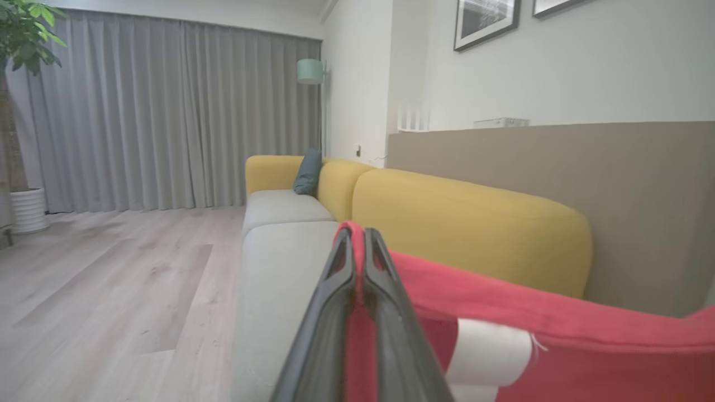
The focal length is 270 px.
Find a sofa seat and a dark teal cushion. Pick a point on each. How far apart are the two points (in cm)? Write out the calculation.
Sofa seat: at (274, 205), depth: about 195.3 cm
Dark teal cushion: at (309, 172), depth: about 242.0 cm
Offset across the image: about 35.1 cm
Depth offset = 242.0 - 195.3 = 46.7 cm
Total distance = sqrt(offset across the image^2 + depth offset^2) = sqrt(35.1^2 + 46.7^2) = 58.4 cm
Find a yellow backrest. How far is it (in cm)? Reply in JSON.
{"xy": [500, 233], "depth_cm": 66.9}
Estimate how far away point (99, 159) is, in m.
2.899
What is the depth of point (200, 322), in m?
1.218
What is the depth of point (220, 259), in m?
1.900
